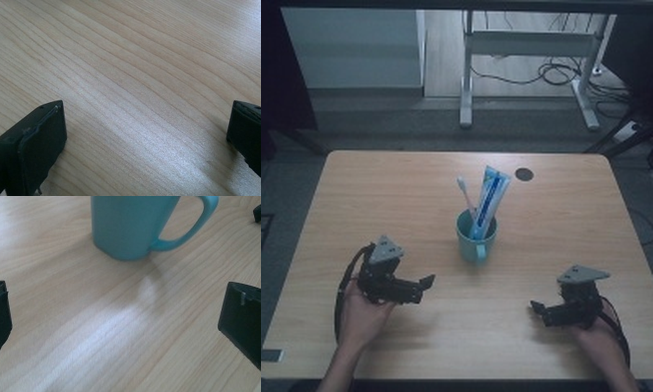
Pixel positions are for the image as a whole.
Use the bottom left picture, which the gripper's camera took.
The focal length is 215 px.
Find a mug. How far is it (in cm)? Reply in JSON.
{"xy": [139, 213], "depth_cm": 17.8}
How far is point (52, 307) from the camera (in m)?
0.191
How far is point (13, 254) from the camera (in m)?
0.222
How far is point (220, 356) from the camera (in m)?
0.181
